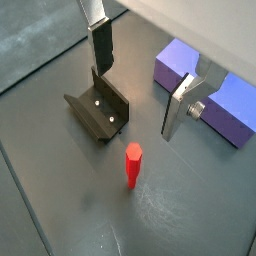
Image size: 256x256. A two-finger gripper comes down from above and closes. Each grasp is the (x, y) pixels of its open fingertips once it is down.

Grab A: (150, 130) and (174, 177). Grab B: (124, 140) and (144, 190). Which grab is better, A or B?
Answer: B

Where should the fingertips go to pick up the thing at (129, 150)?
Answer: [[118, 162], [147, 166]]

